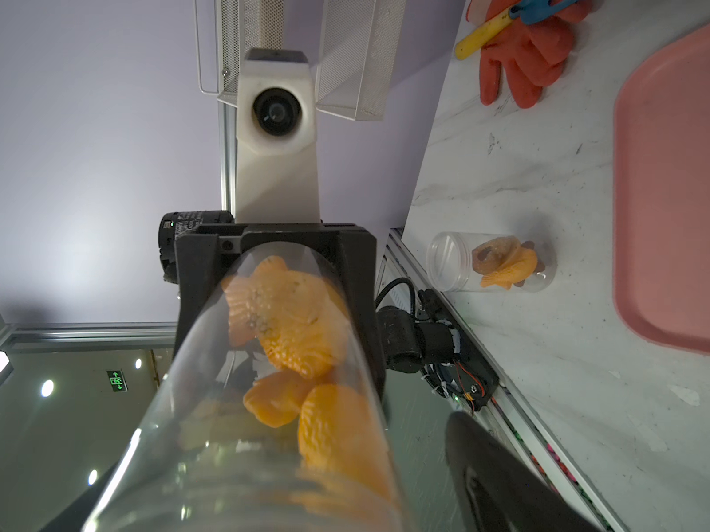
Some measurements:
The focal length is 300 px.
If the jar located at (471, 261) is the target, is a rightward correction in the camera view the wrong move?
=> no
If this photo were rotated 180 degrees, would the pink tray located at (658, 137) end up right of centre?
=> no
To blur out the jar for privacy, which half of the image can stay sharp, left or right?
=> left
